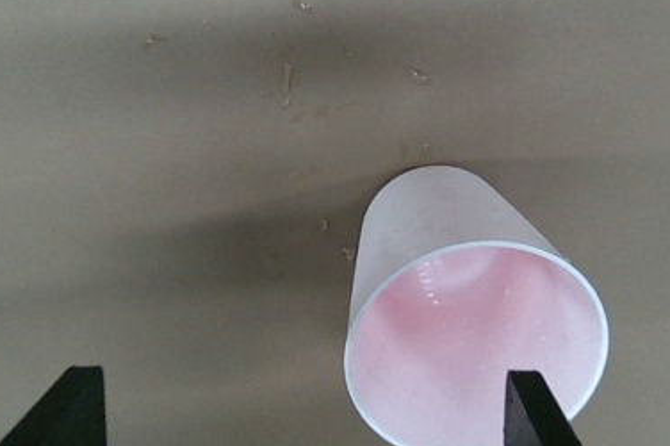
(1) Report fingertip-to-cup range. Give it in cm.
Solution: 11.4 cm
